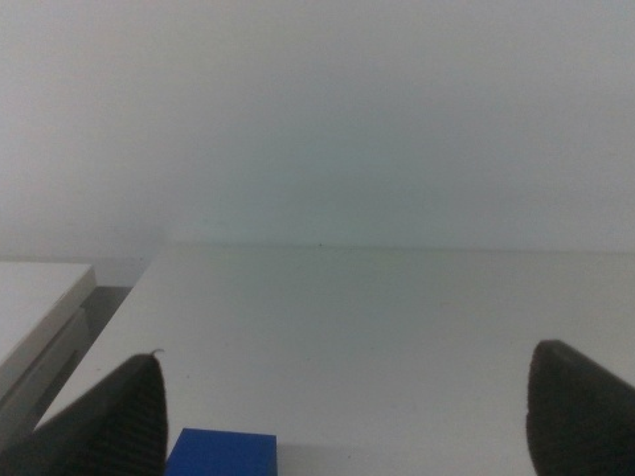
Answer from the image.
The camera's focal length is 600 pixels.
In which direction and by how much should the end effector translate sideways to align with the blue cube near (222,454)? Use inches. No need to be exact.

2 inches to the left

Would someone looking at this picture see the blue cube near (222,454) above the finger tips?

no

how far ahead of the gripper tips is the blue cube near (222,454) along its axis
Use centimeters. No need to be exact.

approximately 14 centimeters

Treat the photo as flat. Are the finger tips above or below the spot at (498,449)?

above

